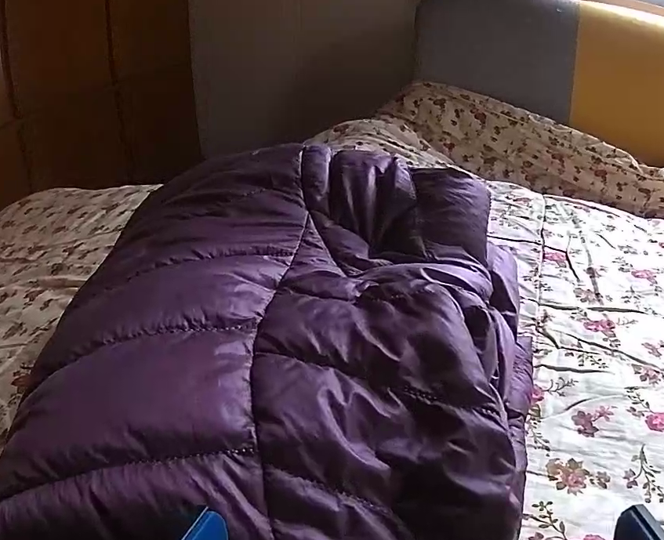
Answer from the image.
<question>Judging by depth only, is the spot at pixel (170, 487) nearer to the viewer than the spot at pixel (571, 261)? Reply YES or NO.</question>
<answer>YES</answer>
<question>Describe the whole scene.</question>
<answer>A folded purple quilted garment lies on a bed covered in white fabric with a floral print. Behind it are a patterned pillow or bedding and a grey and yellow panel, with brown panelling at the left. Small blue and dark tips show at the bottom edge.</answer>
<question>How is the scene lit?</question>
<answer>Daylight seems to come from the upper right, leaving the left side dimmer.</answer>
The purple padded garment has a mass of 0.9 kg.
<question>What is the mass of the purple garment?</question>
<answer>The purple garment has a mass of 0.9 kg.</answer>
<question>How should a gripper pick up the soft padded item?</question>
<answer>Gently pinch a thick fold and lift slowly.</answer>
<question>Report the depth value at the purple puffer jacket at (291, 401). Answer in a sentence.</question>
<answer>From the lens, the purple puffer jacket at (291, 401) is about 5.2 inches away.</answer>
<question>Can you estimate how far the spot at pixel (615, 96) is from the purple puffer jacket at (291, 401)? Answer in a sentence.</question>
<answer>The vector from the purple puffer jacket at (291, 401) to the spot at pixel (615, 96) has a length of 43.5 inches.</answer>
